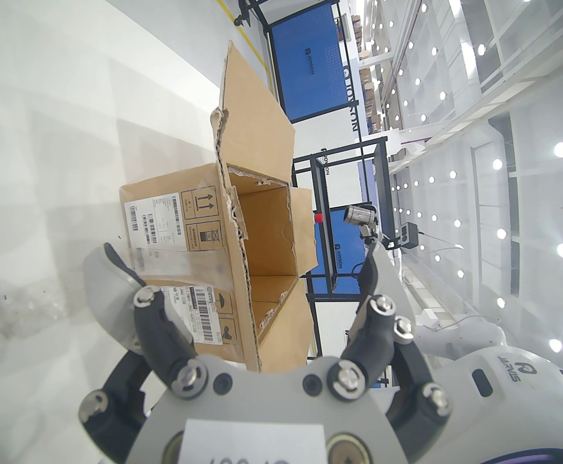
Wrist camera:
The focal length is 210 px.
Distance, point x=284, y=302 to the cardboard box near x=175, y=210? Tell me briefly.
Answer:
About 244 millimeters apart.
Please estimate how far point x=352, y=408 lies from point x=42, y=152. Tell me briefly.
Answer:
Straight line: 323 millimeters.
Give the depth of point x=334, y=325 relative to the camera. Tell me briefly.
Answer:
Looks like 3250 millimeters.
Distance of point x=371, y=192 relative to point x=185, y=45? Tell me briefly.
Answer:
About 2671 millimeters.
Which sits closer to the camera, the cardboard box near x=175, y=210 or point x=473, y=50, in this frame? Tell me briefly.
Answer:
Going with the cardboard box near x=175, y=210.
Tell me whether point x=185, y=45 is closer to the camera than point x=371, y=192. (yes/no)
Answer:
yes
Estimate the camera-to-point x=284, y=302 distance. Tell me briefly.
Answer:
Roughly 381 millimeters from the viewpoint.
